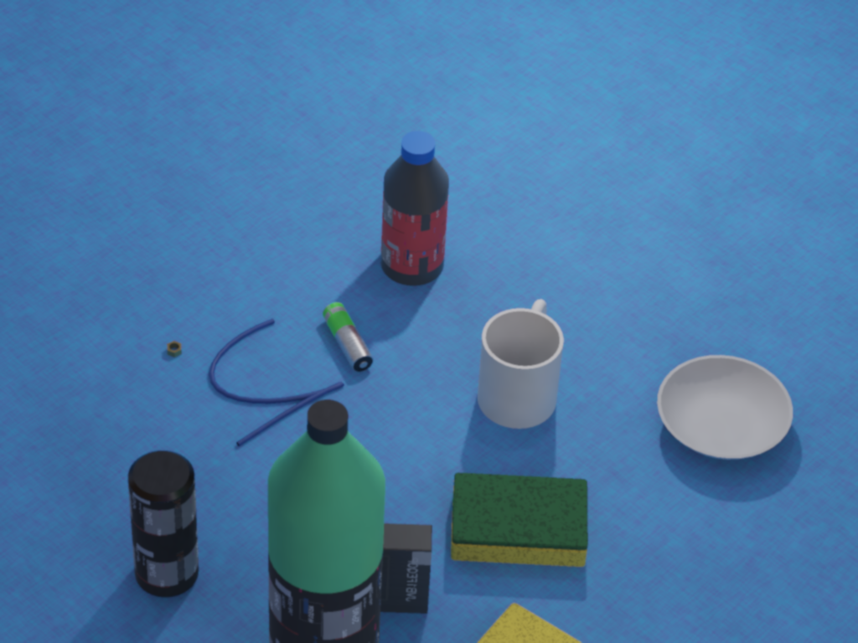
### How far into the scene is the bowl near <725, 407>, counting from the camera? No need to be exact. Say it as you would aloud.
Two hundred thirty-one centimetres

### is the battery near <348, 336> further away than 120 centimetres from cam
Yes

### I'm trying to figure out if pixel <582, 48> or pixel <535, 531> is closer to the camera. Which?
Pixel <535, 531>

